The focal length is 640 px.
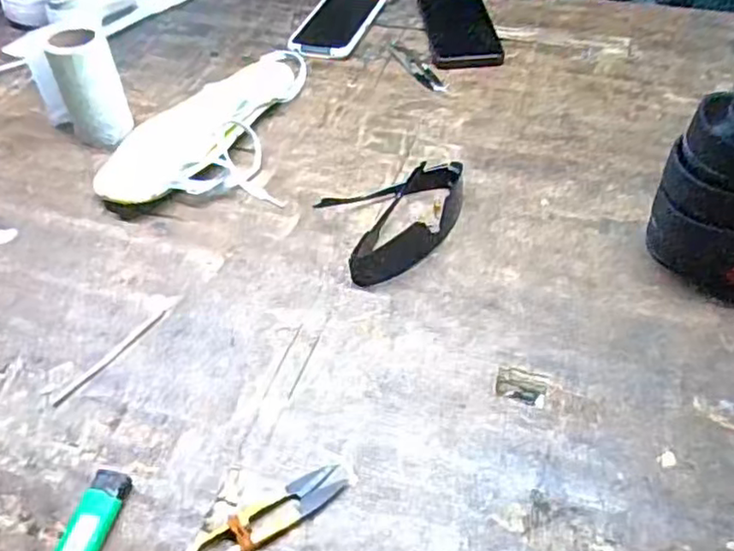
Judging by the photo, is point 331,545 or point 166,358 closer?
point 331,545

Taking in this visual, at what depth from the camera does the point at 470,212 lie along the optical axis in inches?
21.38

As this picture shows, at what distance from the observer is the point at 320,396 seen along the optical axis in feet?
1.413

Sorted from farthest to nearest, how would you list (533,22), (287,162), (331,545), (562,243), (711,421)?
(533,22), (287,162), (562,243), (711,421), (331,545)

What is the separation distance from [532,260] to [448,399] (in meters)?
0.144

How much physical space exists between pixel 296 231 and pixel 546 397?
0.241 m

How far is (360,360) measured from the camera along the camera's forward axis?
44.8cm

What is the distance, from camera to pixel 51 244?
0.541m

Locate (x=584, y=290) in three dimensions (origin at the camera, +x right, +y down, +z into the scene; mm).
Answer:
(162, 11, 478)

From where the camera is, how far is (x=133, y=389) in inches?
17.30

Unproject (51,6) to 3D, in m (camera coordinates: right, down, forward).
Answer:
(-0.362, -0.309, 0.736)

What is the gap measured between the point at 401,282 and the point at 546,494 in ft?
0.615

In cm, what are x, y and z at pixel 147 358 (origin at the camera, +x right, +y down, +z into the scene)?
(-15.6, 5.9, 45.6)

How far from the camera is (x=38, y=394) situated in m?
0.438

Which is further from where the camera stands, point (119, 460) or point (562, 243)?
point (562, 243)

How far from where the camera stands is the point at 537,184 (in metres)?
0.561

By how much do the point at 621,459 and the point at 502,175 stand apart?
0.274m

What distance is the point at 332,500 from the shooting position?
0.380 m

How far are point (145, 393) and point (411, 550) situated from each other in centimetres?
20.6

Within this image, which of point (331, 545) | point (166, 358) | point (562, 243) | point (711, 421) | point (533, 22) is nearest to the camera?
point (331, 545)

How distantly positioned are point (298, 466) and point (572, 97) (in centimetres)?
46.1

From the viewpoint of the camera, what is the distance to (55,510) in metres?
0.384

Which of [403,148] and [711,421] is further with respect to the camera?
[403,148]
